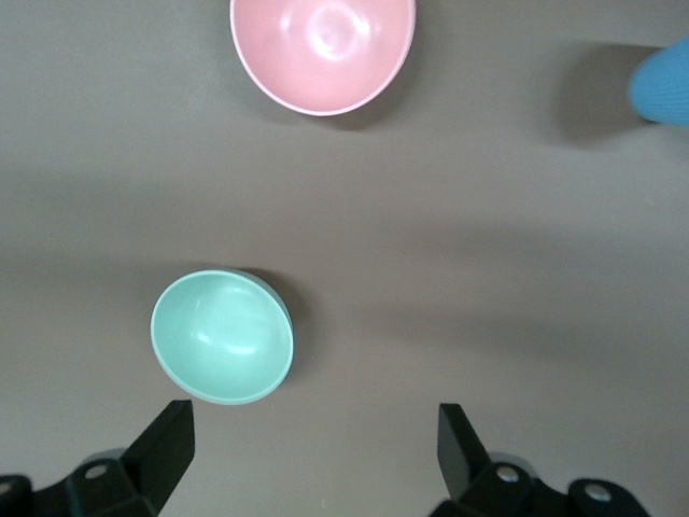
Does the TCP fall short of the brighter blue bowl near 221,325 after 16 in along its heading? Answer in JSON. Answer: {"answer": false}
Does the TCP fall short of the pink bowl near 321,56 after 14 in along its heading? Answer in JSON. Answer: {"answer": false}
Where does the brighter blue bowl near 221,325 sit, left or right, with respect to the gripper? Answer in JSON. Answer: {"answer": "left"}
